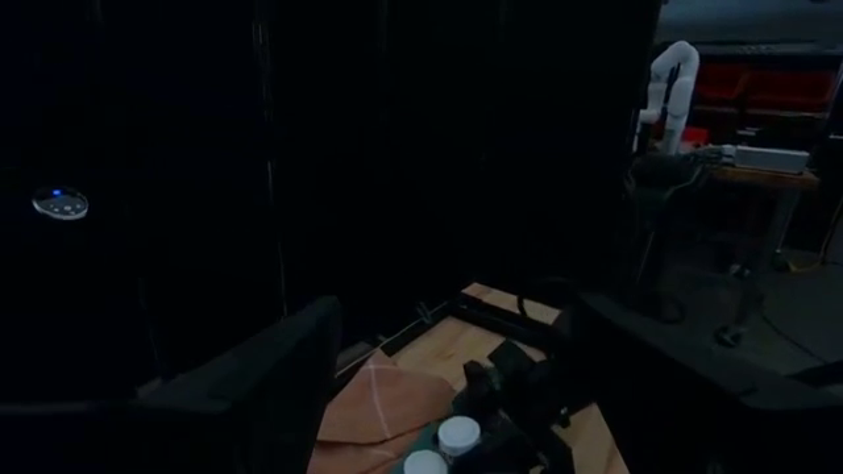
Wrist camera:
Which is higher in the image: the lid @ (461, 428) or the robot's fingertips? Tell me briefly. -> In the image, the robot's fingertips appear higher than the lid @ (461, 428).
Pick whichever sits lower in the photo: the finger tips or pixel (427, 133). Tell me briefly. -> In the photo, the finger tips appear lower than pixel (427, 133).
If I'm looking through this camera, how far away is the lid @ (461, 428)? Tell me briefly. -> Around 0.462 m.
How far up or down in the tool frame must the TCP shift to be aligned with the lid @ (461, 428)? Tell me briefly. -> Go 0.294 m down.
